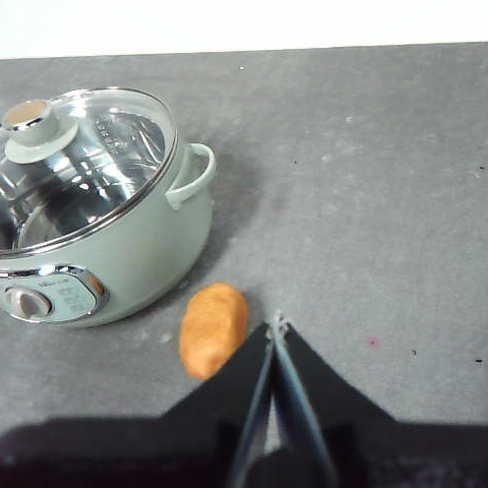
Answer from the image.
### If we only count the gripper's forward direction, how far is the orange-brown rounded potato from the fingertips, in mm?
Something like 230 millimetres.

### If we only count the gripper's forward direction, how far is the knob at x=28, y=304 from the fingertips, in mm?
Something like 247 millimetres.

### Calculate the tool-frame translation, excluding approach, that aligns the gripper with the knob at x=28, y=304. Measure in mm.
The alignment correction needed for the knob at x=28, y=304 in the tool frame is 222 millimetres to the left and 127 millimetres down.

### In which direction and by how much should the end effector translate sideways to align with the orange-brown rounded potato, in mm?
Roughly 56 millimetres to the left for the orange-brown rounded potato.

